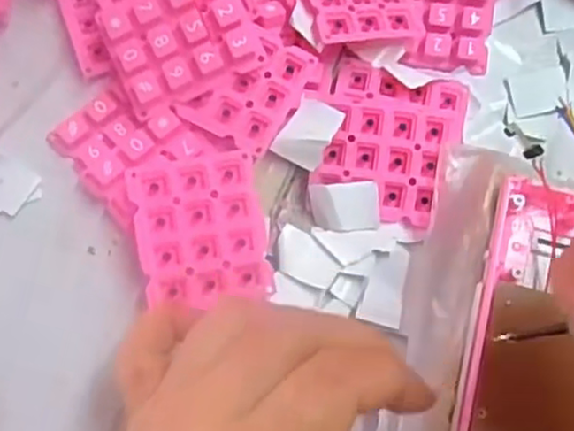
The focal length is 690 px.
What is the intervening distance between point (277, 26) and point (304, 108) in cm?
3.9

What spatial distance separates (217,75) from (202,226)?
0.209ft

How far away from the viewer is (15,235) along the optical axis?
292 millimetres

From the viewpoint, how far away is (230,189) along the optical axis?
27.9cm

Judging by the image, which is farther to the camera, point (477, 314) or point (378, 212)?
point (378, 212)

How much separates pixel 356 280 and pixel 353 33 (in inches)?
4.23

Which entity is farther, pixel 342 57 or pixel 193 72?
pixel 342 57

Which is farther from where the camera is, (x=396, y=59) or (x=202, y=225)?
(x=396, y=59)

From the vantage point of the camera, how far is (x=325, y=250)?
29.7 cm

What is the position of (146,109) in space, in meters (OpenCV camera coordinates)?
(-0.059, -0.044, 0.289)

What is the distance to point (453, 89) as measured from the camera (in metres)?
0.311

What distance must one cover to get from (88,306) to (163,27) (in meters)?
0.120

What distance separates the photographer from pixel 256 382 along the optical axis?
0.196 meters

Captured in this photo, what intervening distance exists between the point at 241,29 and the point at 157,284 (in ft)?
0.363

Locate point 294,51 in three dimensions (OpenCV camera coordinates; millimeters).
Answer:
(3, -70, 295)

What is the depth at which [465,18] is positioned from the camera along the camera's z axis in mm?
320

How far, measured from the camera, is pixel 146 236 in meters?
0.272

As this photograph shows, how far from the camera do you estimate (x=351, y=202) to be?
0.297 meters

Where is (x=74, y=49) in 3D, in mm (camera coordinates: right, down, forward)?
(-93, -73, 303)

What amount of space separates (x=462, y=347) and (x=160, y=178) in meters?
0.133

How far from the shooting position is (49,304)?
288 millimetres
